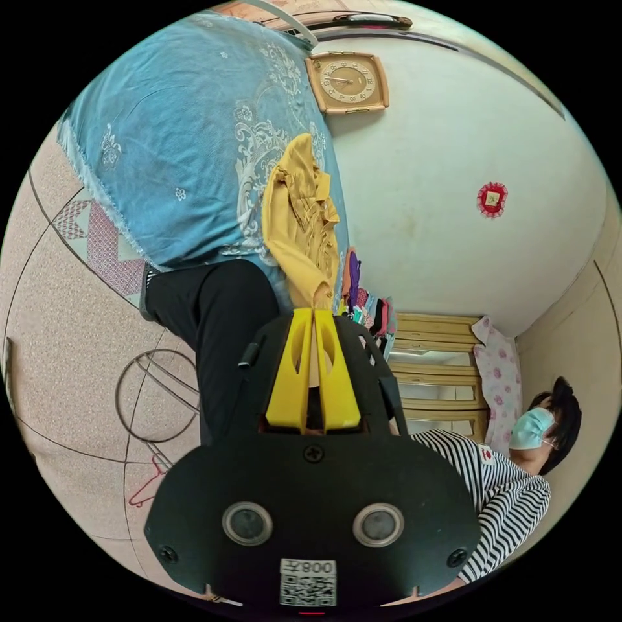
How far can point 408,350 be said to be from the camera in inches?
80.16

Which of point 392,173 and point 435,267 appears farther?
point 435,267

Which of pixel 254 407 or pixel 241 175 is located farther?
pixel 241 175

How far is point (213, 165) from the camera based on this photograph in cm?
21.2

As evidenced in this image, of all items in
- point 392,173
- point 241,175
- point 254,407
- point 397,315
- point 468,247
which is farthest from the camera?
point 397,315

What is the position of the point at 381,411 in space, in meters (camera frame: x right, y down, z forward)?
(0.027, 0.038, 0.063)

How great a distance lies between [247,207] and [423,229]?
58.29 inches

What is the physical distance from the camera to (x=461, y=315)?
203.1 centimetres

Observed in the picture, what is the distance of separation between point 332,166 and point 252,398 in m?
1.234

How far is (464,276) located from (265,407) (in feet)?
7.225

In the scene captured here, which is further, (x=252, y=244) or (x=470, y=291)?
(x=470, y=291)

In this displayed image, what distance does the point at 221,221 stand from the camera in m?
0.286

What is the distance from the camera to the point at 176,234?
281mm

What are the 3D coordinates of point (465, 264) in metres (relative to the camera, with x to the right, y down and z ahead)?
(1.498, -0.503, 1.353)

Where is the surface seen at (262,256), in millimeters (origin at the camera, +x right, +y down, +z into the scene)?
(-109, -126, 371)

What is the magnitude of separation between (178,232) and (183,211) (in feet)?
0.188

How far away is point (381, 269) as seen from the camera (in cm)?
176.4

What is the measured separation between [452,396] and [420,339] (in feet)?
2.723

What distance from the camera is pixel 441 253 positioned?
53.73 inches

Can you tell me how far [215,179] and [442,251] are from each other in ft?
5.851

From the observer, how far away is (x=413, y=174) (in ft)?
2.912

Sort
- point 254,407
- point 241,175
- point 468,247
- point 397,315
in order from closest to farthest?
point 254,407 → point 241,175 → point 468,247 → point 397,315

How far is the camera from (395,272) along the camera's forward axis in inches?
68.47
